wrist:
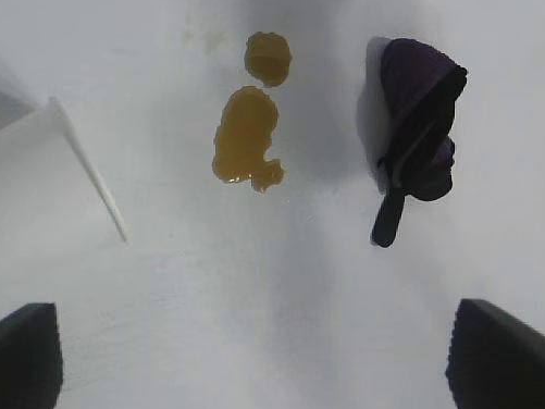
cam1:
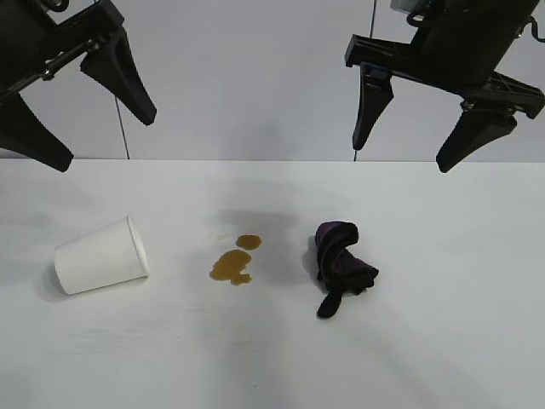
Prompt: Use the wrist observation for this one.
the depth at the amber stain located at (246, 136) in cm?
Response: 30.0 cm

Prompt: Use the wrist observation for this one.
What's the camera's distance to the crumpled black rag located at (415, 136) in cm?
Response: 32.1 cm

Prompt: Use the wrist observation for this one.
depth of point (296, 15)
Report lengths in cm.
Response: 30.9 cm

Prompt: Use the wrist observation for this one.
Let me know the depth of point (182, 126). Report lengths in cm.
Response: 28.2 cm

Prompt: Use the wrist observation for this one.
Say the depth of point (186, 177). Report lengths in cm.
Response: 28.5 cm

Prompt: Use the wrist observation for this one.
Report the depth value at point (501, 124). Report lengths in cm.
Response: 39.9 cm

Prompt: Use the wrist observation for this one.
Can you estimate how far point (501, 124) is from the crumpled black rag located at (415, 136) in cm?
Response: 11.3 cm

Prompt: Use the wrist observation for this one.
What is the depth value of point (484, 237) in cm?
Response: 40.7 cm

